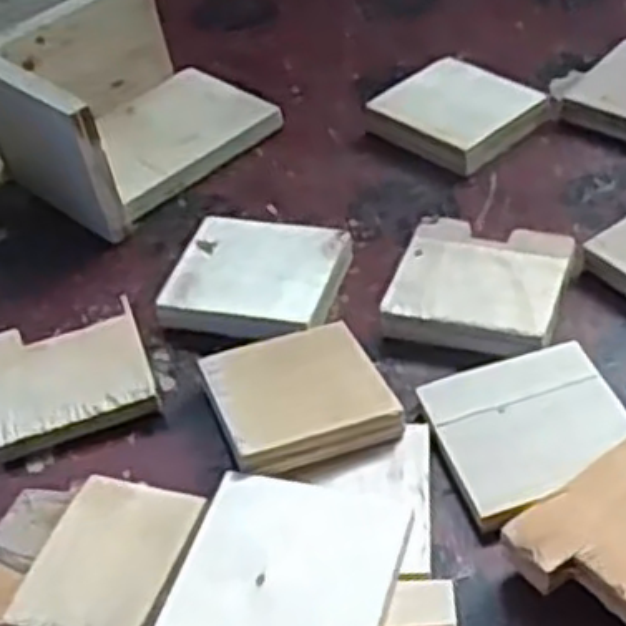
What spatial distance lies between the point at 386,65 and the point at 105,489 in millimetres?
423

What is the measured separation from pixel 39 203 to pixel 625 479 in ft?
1.433

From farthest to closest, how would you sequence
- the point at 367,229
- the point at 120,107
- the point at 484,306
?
the point at 120,107, the point at 367,229, the point at 484,306

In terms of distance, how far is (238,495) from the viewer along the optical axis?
0.490m

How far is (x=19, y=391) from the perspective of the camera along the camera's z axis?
0.566 m

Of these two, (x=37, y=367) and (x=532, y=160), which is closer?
(x=37, y=367)

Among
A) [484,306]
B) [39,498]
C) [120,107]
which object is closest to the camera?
[39,498]

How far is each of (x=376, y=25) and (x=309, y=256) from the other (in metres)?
0.304

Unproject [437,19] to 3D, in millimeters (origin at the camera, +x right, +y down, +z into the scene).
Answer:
(97, -226, 850)

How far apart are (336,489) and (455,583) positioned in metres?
0.073

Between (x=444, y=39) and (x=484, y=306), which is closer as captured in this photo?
(x=484, y=306)

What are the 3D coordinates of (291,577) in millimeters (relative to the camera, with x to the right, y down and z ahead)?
(-9, 113, 451)

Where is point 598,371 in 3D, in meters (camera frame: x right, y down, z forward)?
(0.146, 0.029, 0.539)

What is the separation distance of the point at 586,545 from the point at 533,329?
0.478ft

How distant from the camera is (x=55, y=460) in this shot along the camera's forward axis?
1.802 feet

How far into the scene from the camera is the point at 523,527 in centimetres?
44.7

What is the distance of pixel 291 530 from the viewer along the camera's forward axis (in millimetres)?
471

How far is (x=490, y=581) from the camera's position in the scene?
464 mm

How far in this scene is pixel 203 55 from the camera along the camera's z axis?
837mm

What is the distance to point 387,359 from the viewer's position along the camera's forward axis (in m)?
0.572

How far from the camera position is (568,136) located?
2.325 feet

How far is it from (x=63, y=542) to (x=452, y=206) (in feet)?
1.049
